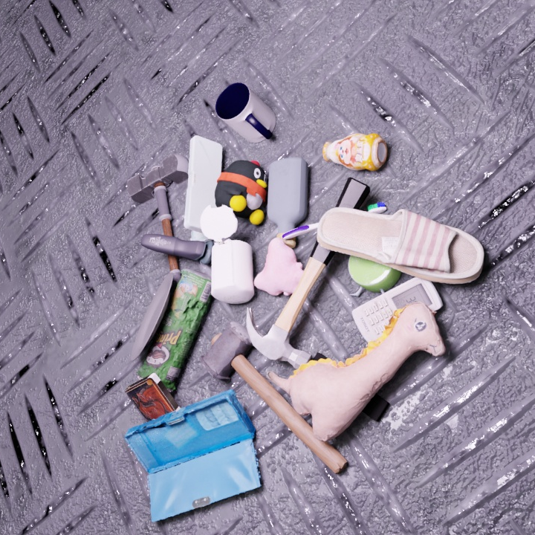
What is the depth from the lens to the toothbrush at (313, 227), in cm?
117.0
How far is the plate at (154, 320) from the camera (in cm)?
127.1
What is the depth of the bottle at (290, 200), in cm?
123.1
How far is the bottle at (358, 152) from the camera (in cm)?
118.3
